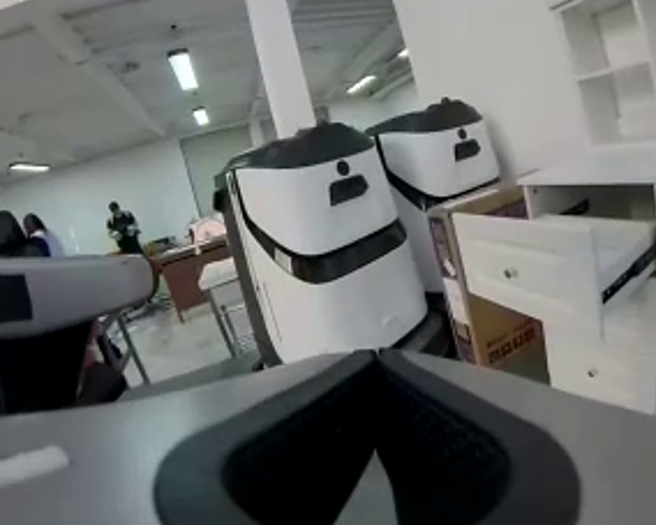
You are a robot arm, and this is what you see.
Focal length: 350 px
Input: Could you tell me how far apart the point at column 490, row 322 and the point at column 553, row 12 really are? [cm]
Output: 112.0 cm
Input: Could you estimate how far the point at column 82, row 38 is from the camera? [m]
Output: 2.281 m
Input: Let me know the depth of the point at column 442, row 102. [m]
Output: 1.359 m
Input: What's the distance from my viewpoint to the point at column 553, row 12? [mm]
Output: 773 mm
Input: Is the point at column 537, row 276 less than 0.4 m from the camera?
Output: No
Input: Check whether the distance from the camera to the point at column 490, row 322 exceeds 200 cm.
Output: No
